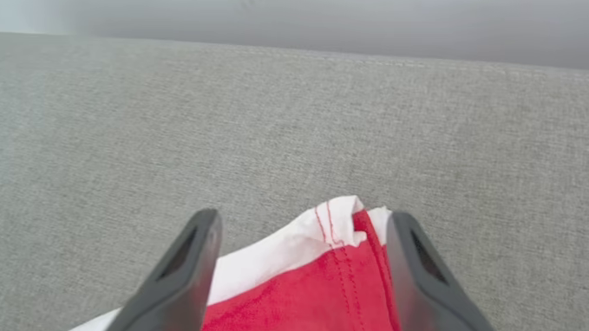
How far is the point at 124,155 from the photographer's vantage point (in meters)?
0.25

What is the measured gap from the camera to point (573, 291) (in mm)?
161

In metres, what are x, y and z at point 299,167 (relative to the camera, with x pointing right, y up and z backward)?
(0.003, -0.001, -0.216)

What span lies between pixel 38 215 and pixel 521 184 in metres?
0.26

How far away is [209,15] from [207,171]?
1.136 feet

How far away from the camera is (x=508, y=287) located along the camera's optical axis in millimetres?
168

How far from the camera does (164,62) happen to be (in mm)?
277

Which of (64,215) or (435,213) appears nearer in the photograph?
(435,213)

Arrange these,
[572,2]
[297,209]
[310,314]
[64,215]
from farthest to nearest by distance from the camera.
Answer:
1. [572,2]
2. [64,215]
3. [297,209]
4. [310,314]

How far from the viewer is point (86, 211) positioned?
23.8 cm

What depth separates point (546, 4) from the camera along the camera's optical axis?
34.0cm

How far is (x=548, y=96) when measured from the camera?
0.651 feet

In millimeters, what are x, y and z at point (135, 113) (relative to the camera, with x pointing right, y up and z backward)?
(-96, 31, -261)

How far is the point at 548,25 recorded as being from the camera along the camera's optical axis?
360 mm

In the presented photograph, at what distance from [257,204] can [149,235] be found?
5.9 cm

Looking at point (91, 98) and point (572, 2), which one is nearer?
point (91, 98)

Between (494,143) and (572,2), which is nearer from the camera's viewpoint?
(494,143)

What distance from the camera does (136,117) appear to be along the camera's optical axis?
10.23 inches

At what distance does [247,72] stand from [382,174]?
0.10 metres

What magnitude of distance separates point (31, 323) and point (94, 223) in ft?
0.19

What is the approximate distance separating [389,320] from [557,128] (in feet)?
0.38

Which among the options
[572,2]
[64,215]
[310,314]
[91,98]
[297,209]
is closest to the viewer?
[310,314]

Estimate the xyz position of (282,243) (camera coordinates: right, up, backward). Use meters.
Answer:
(-0.005, -0.035, -0.187)
